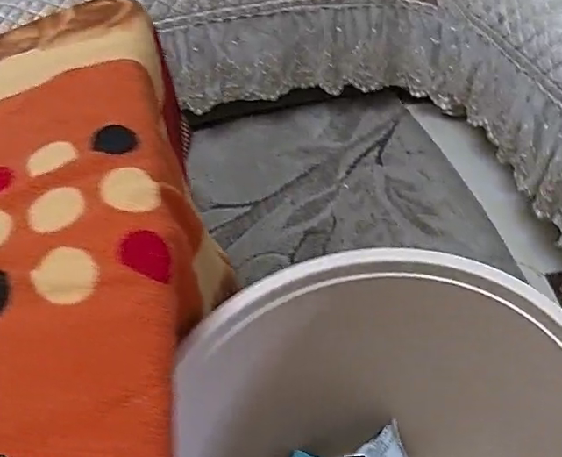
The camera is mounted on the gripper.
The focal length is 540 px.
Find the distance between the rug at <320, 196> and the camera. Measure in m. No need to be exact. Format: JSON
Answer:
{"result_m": 0.98}
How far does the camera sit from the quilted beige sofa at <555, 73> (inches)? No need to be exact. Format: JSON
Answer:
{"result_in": 27}
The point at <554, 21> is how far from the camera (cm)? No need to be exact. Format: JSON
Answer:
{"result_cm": 68}
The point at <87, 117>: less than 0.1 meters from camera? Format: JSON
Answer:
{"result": false}
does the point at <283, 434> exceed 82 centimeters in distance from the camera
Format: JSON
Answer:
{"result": false}
